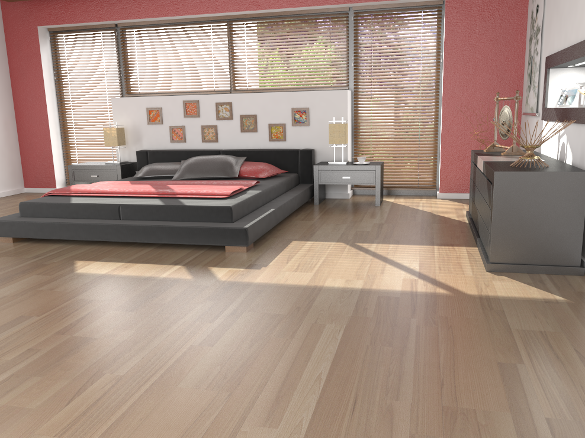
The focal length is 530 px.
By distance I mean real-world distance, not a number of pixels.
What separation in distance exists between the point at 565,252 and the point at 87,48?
601 cm

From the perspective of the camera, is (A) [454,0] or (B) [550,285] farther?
(A) [454,0]

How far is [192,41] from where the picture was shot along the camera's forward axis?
6381 mm

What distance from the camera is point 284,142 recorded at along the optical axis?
6005 mm

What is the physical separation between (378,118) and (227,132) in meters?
1.75

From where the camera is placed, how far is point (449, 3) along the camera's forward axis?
5.39 m

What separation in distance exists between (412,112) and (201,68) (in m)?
2.60

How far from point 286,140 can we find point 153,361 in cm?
417

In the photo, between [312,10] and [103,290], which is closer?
[103,290]

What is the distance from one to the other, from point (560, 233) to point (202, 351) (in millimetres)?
2160

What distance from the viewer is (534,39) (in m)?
4.79

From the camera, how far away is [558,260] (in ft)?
10.1

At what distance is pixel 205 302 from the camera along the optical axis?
2.76m

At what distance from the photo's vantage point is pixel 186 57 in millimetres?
6441

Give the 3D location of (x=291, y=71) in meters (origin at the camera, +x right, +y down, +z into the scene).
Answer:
(-0.01, -1.71, 6.10)

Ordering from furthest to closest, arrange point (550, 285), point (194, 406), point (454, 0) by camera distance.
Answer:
point (454, 0) → point (550, 285) → point (194, 406)

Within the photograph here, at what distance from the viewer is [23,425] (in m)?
1.70

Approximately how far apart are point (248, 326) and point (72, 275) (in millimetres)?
1477

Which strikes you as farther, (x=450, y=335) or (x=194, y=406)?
(x=450, y=335)

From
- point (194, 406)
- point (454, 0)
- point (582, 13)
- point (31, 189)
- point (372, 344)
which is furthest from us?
point (31, 189)

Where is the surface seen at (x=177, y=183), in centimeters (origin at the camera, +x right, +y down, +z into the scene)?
(-108, -34, 497)

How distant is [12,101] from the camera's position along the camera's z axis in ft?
22.6

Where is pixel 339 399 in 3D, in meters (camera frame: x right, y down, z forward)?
(0.16, 0.62, 1.80)
